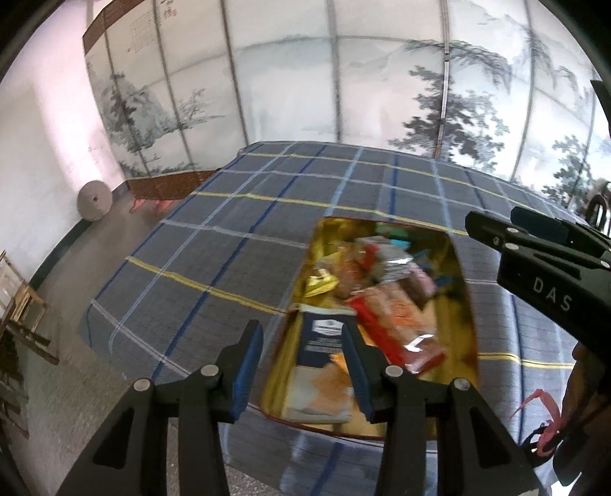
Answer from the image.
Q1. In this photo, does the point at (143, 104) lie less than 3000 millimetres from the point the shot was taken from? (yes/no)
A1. Yes

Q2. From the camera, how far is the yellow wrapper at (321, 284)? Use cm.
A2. Somewhere near 25.1 centimetres.

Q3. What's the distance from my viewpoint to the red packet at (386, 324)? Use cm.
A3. 19.9 centimetres, roughly.

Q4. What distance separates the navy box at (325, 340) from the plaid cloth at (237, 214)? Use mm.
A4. About 285 millimetres.

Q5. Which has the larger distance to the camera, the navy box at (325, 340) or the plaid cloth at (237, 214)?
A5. The plaid cloth is the more distant one.

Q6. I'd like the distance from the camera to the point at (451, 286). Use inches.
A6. It's 9.3 inches away.

